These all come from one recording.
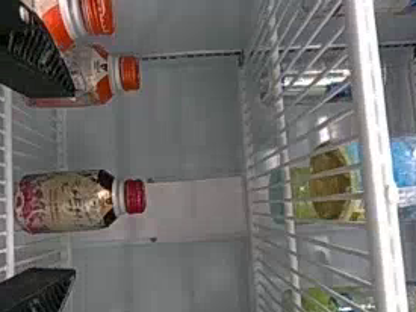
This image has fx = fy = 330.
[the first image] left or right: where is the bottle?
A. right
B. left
B. left
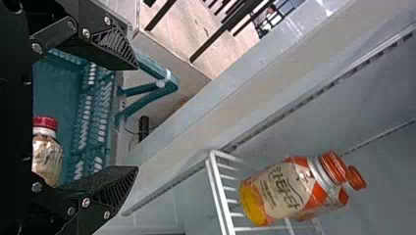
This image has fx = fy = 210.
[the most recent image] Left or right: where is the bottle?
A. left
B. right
B. right
